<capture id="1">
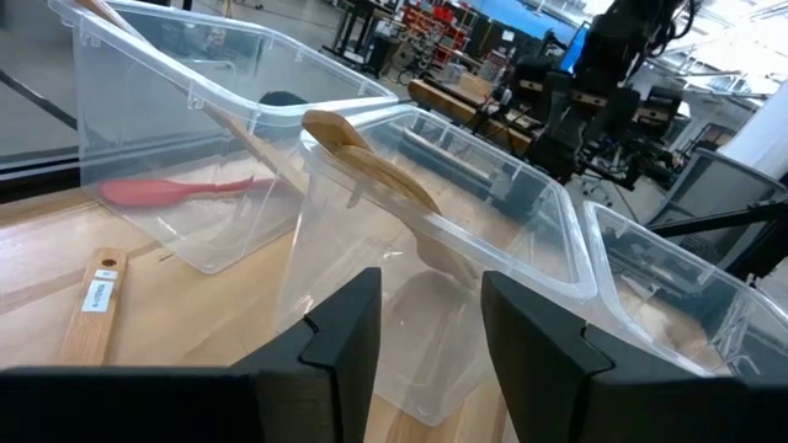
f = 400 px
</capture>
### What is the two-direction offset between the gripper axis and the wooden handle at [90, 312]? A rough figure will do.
Just 0.20 m left and 0.08 m down.

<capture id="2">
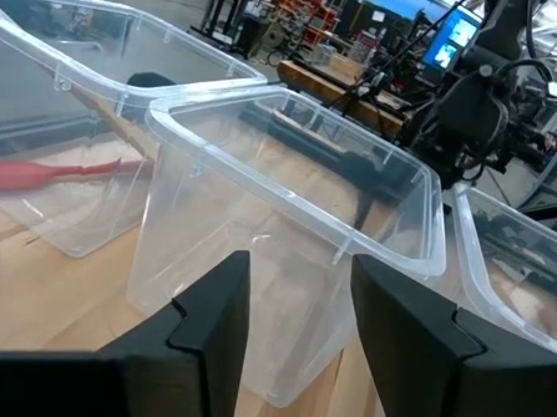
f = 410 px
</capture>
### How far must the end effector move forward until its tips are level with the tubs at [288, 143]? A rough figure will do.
0.35 m from the fingertips.

